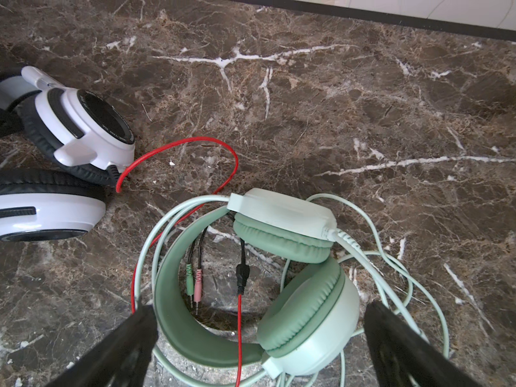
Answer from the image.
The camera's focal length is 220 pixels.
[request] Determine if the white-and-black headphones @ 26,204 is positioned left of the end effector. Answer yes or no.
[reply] yes
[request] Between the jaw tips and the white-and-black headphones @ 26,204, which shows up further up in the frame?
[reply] the white-and-black headphones @ 26,204
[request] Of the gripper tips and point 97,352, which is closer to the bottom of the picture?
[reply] point 97,352
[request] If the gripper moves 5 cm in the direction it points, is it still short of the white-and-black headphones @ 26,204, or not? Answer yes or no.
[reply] yes
